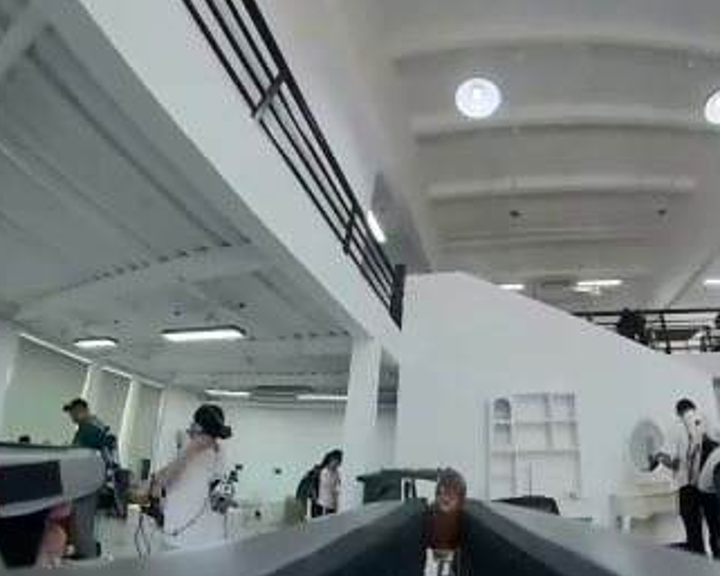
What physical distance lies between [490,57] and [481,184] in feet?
9.071

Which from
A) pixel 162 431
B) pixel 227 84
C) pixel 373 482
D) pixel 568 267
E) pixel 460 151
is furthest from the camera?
pixel 568 267

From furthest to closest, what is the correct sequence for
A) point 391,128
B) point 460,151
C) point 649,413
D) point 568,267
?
point 568,267
point 460,151
point 391,128
point 649,413

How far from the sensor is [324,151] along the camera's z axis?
3260mm

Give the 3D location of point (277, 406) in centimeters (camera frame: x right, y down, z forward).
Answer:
(-206.3, 278.5, 792.8)

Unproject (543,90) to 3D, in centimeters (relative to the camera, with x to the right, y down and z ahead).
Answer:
(286.5, -342.9, 479.3)

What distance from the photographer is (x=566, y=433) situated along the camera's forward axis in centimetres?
316.0

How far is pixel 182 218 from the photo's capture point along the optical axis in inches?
102.99

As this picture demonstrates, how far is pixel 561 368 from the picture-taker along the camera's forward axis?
11.726ft

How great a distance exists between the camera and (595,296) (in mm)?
8533

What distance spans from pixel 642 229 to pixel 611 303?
8.790ft

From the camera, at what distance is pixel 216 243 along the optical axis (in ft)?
9.447

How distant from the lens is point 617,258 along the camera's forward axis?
7673mm

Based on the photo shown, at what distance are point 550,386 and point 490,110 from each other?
361.1cm

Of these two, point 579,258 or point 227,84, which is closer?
point 227,84

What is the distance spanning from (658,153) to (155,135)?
7798mm

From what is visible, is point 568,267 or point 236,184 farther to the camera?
point 568,267

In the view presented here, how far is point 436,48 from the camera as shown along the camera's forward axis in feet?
15.071

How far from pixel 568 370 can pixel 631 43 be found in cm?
491.8

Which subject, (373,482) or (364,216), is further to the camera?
(364,216)

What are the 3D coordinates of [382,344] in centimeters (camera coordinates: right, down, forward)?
(25.3, 65.6, 395.6)

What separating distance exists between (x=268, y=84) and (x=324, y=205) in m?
1.260

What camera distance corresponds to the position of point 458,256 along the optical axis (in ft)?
29.638
